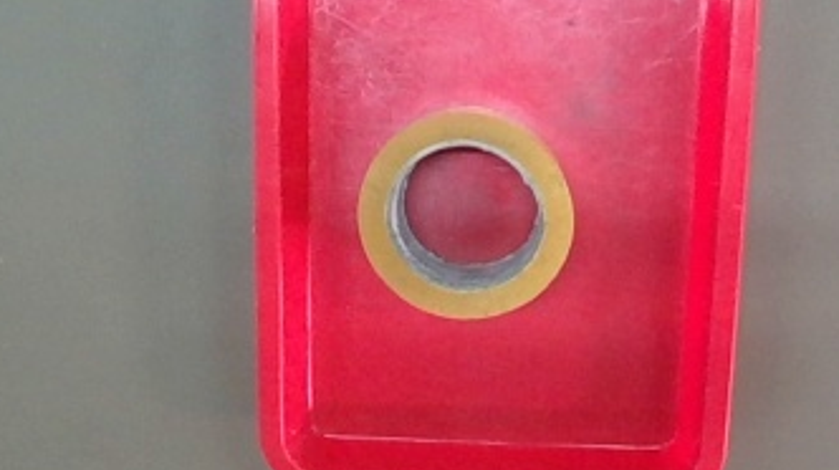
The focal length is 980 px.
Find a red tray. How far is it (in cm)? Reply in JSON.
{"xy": [504, 87], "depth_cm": 54.8}
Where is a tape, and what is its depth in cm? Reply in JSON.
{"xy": [448, 289], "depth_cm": 52.0}
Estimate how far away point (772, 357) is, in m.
0.57
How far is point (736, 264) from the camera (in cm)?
53.5
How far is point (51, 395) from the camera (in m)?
0.58
